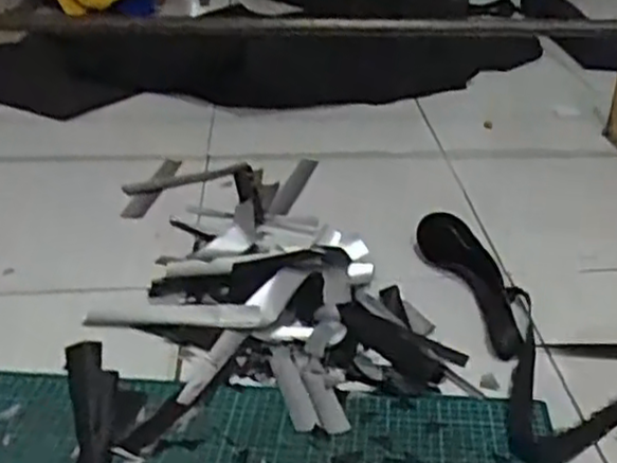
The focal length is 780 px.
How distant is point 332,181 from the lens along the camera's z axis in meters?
1.279

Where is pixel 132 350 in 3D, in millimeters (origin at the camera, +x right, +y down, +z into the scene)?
(-189, 128, 860)

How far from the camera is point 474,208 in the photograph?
1218 mm

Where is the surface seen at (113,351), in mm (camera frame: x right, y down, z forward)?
(-211, 130, 866)

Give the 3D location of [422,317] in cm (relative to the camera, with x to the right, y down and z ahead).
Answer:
(13.2, 9.9, 88.9)

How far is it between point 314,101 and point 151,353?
85.5cm

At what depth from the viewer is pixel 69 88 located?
1.852m

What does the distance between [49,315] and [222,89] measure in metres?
0.800

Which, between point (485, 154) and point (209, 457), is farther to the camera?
point (485, 154)

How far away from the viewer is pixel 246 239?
1.030 metres

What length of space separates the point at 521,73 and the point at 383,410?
126.4 cm

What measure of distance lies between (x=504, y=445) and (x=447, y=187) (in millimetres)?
616

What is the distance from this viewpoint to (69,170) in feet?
4.097

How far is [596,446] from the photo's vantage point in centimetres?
71.0

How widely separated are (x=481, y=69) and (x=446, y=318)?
0.938m

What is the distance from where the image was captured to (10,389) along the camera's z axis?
31.67 inches

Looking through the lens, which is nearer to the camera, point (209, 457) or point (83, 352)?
point (209, 457)

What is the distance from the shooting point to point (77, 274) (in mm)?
1192

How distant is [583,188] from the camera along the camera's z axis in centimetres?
119.4

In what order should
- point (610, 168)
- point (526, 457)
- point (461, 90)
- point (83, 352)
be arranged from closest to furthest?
point (526, 457), point (83, 352), point (610, 168), point (461, 90)

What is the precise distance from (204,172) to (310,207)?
7.04 inches

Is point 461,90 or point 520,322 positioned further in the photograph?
point 461,90

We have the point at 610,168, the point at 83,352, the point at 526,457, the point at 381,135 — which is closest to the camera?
the point at 526,457
